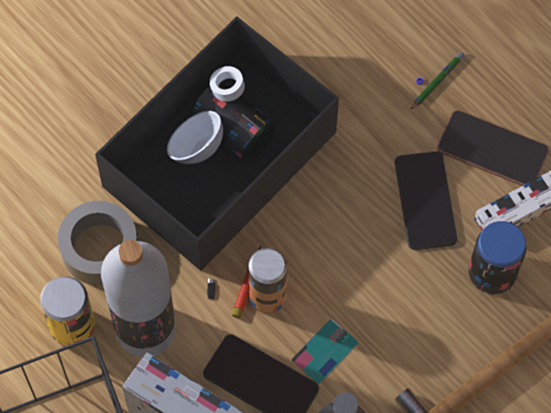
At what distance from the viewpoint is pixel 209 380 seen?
2533mm

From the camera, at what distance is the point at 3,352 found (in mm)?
2551

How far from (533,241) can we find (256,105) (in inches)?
18.25

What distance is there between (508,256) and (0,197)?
75.4 centimetres

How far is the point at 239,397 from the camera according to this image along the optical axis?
8.267 feet

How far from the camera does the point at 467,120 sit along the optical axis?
268.5cm

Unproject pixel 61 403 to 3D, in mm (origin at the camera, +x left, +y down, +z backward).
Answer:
(303, 280, -2523)

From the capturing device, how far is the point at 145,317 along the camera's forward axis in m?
2.393

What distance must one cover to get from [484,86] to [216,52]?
0.414 m

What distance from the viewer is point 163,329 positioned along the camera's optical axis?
2474 millimetres

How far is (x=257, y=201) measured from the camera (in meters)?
2.596

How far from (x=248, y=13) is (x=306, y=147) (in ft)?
0.908

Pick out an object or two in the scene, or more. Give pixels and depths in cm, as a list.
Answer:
- jar [497, 257]: 247.9 cm
- pen [438, 79]: 270.8 cm

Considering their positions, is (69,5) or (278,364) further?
(69,5)

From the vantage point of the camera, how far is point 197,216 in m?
2.630

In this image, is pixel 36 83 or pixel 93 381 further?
pixel 36 83

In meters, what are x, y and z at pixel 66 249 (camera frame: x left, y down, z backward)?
(0.300, 0.062, -2.560)
